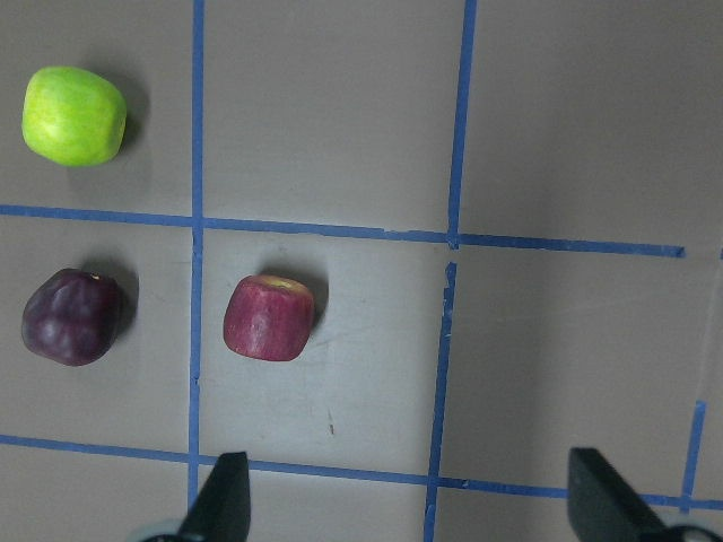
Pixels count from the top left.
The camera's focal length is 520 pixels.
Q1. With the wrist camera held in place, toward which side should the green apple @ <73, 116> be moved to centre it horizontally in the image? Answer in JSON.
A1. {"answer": "right"}

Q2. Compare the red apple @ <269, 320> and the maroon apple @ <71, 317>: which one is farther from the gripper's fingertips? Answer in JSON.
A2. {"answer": "maroon apple"}

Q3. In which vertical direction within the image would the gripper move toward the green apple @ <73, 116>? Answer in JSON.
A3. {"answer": "up"}

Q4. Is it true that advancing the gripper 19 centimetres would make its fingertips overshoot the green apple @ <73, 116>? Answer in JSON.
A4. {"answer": false}

